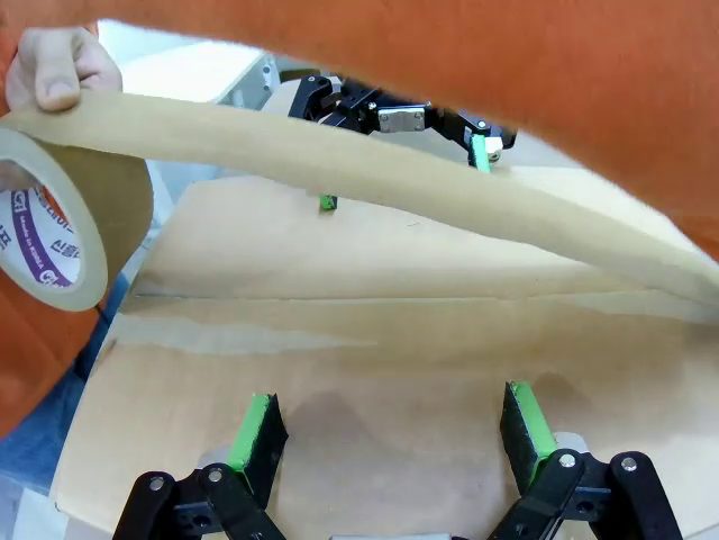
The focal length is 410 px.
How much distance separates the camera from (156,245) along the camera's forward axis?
243 millimetres

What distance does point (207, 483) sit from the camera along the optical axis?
8.7cm

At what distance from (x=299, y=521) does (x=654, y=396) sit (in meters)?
0.14

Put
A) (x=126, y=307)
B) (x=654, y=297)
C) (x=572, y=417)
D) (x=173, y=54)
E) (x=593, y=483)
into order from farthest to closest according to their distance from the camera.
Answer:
(x=173, y=54), (x=126, y=307), (x=654, y=297), (x=572, y=417), (x=593, y=483)

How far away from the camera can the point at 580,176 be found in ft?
0.81

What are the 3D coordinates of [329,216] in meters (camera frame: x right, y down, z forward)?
(-0.018, -0.035, 0.241)

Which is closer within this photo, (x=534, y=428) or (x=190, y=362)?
(x=534, y=428)

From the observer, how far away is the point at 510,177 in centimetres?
25.4

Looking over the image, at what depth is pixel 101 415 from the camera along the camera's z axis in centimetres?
15.1

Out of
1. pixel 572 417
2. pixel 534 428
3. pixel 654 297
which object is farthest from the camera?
pixel 654 297

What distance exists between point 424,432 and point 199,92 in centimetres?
83.9

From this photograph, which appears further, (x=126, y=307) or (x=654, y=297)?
(x=126, y=307)

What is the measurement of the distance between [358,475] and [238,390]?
65 mm

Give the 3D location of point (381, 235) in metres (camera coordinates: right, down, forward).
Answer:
(0.012, -0.022, 0.225)

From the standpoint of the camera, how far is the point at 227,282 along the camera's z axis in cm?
21.1

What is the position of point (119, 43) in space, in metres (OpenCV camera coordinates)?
(-0.912, -0.884, 1.183)

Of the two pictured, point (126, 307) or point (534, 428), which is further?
point (126, 307)

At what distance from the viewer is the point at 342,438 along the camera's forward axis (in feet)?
0.46

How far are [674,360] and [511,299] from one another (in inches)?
3.36

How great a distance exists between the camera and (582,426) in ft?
0.43

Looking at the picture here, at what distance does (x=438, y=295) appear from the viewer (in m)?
0.19

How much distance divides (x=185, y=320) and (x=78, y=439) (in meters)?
0.08

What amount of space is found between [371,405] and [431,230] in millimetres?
112
